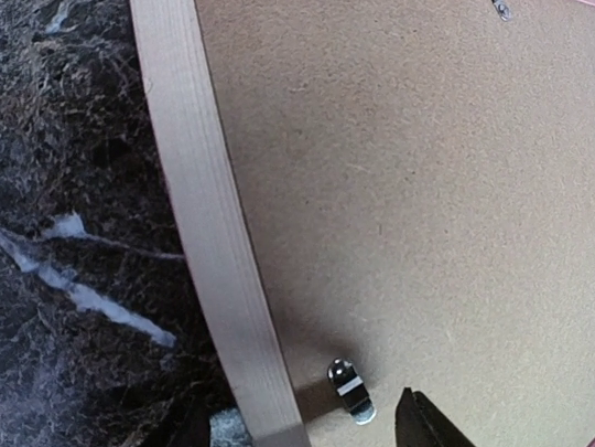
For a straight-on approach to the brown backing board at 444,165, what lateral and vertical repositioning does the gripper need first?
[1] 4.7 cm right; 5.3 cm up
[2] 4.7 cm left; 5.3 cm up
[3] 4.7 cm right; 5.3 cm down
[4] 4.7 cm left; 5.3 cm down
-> 1
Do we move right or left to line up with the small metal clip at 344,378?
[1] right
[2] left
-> 1
